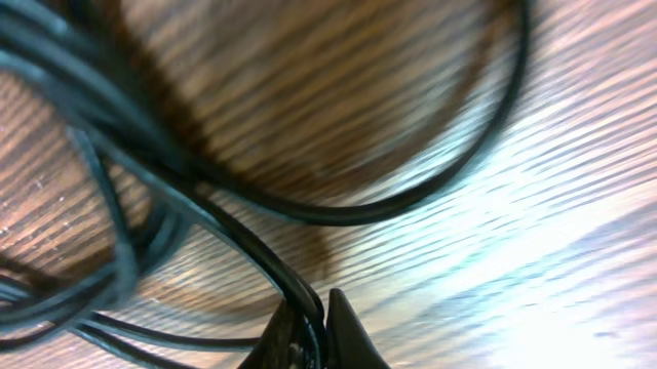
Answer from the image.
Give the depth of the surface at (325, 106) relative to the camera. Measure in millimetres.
The surface at (325, 106) has a depth from the camera of 77 mm.
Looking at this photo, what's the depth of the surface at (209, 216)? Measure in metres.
Measured from the camera, the surface at (209, 216) is 0.089 m away.
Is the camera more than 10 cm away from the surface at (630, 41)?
no
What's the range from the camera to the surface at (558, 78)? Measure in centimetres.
Along the camera's viewing axis, the surface at (558, 78) is 7.1 cm out.
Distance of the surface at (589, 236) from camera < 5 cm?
no
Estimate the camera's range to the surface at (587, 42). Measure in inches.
The camera is separated from the surface at (587, 42) by 2.6 in.
